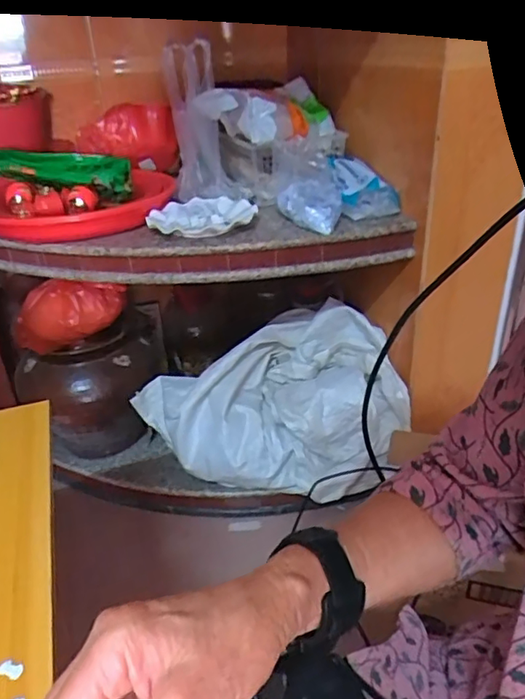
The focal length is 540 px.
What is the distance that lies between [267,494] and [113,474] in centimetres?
34.2

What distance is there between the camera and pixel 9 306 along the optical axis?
124.1 centimetres

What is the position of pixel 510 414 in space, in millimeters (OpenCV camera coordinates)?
(157, 41, 343)

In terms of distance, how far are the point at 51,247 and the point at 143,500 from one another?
1.881 ft

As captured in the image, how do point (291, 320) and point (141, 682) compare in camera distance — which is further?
point (291, 320)

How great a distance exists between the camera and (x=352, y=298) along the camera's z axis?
1.15m

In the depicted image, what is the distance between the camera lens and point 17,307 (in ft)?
4.10

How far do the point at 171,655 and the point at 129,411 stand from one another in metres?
1.00

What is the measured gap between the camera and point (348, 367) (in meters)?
1.05

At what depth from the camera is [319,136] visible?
97.9 cm

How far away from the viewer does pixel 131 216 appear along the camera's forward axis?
3.018 feet

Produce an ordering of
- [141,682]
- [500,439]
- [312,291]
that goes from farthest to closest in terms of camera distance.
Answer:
[312,291] > [500,439] > [141,682]

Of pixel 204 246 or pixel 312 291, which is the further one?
pixel 312 291

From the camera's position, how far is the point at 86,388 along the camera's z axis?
3.582 ft

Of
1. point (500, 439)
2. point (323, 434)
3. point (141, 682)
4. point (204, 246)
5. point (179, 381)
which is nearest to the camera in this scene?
point (141, 682)

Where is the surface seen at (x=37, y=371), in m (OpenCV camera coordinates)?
(-0.444, 0.044, 1.068)

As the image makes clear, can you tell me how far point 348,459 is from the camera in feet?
3.41

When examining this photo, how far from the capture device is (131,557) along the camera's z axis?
3.918 ft

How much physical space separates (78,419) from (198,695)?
0.97 m

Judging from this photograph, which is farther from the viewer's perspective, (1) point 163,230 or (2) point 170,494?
(2) point 170,494

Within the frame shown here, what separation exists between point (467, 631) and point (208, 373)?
0.69 meters

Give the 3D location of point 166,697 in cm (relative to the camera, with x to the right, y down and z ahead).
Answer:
(-3.9, 14.3, 22.2)

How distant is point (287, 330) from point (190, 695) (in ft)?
3.00
